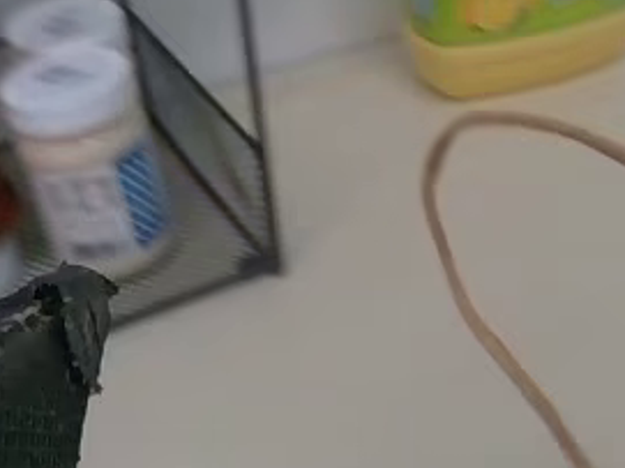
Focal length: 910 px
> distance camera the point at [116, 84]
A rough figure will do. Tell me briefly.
Maybe 39 cm.
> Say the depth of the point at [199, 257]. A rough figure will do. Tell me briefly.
Roughly 45 cm.
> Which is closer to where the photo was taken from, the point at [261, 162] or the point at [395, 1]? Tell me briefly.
The point at [261, 162], by the look of it.
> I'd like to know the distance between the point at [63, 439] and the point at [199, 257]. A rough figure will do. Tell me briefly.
They're about 36 cm apart.
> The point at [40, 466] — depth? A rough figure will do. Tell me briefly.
I'd say 8 cm.
